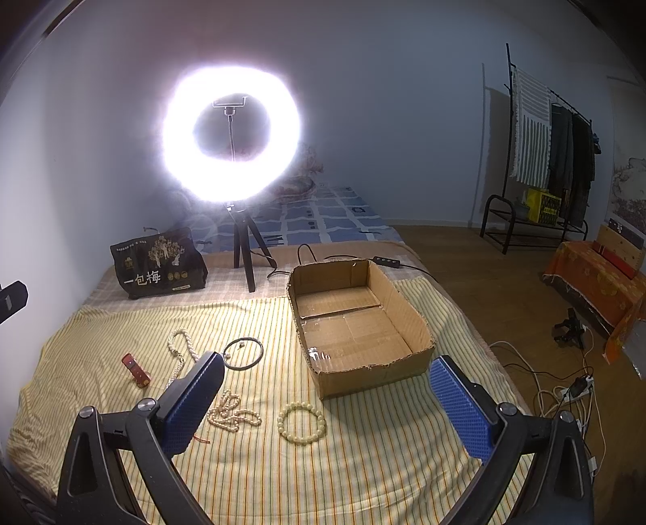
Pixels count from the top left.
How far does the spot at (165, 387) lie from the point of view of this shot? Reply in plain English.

Somewhere near 29.7 centimeters.

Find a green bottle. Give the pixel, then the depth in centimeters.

I don't see a green bottle.

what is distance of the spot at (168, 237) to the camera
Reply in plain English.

It's roughly 46.8 centimeters from the lens.

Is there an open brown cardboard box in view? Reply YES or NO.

YES

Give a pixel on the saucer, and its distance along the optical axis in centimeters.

I can't tell, because I don't see any saucer.

